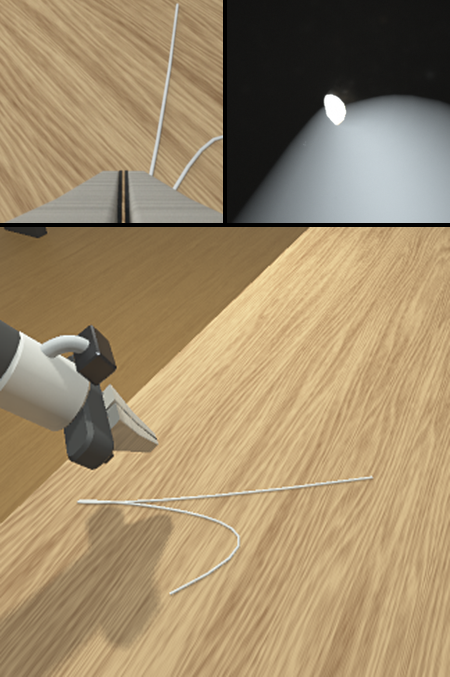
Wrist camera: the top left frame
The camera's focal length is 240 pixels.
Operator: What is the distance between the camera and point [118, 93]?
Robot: 23.2 centimetres
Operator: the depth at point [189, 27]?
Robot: 28.1 centimetres
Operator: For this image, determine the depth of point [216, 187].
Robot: 18.4 centimetres
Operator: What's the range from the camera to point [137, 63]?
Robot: 25.2 centimetres
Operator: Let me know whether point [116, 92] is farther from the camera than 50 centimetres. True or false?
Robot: false
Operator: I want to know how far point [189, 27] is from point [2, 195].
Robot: 25.8 centimetres
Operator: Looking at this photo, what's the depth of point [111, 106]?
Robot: 22.5 centimetres
